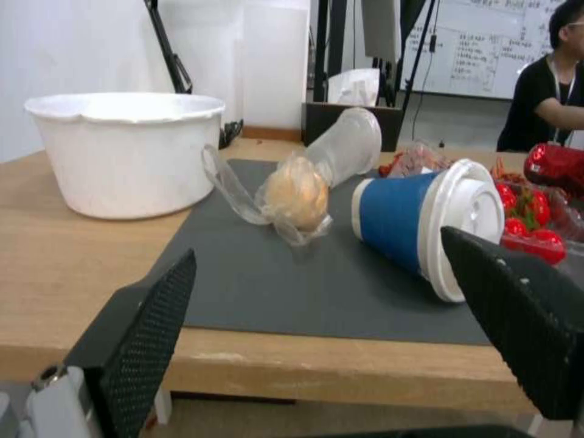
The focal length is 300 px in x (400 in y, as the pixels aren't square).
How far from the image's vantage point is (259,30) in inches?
26.78

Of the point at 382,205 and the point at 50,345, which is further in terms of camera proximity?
the point at 382,205

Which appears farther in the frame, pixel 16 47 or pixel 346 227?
pixel 16 47

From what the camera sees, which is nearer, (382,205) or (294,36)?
(382,205)

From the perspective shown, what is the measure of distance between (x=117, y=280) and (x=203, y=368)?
4.70 inches

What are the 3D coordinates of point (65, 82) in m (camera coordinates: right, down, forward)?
(-0.581, -0.273, 0.758)

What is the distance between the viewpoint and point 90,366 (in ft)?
0.210

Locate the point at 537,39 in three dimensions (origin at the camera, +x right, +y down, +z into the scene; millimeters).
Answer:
(1965, -1098, 2335)

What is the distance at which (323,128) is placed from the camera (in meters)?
0.685

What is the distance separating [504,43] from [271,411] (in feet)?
8.840

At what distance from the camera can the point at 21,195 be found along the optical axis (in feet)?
1.266

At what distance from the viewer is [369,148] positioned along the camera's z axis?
48.5 centimetres

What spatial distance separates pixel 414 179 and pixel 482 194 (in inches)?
2.08

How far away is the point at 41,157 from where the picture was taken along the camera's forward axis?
0.515m

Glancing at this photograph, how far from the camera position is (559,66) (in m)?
1.595

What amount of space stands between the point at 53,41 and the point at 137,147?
667mm

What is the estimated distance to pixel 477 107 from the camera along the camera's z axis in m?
2.655
